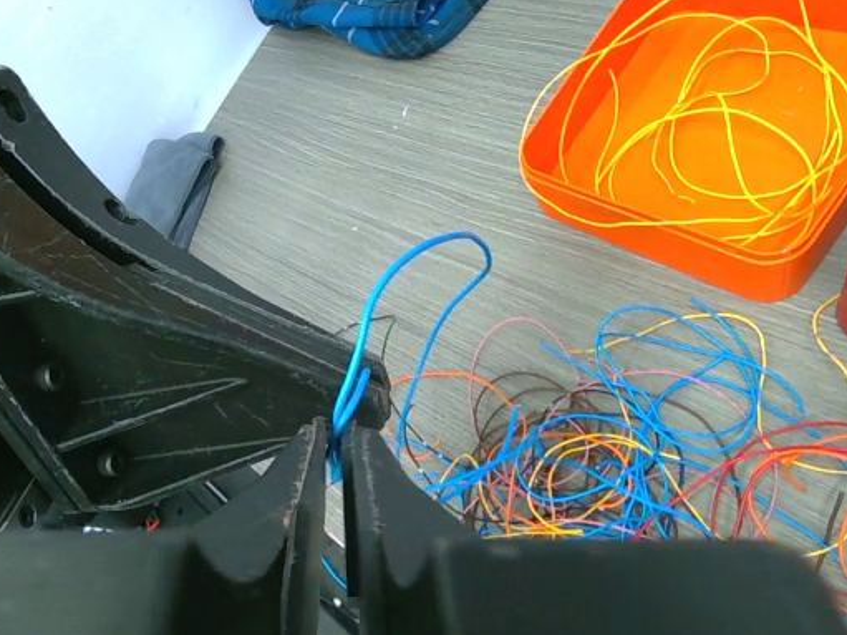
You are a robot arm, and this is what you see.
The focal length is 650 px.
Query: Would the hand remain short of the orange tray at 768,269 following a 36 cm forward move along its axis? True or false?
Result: false
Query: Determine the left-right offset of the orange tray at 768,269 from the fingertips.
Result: 22.7 cm right, more or less.
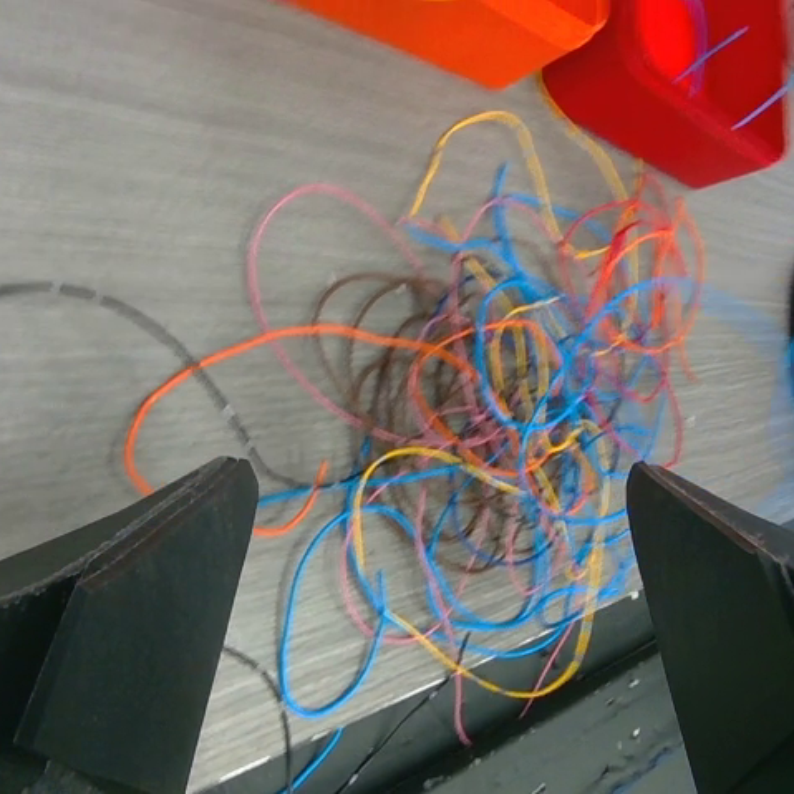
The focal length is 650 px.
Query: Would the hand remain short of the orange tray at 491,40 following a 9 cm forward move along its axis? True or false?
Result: true
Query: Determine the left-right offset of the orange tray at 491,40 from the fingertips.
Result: 2.1 cm right, more or less.
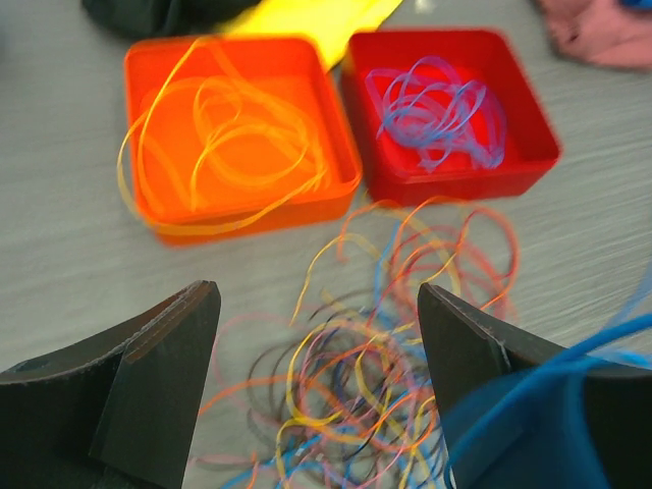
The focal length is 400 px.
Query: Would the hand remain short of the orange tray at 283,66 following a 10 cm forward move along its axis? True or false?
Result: true
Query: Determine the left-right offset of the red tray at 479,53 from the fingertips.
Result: 18.5 cm right, more or less.
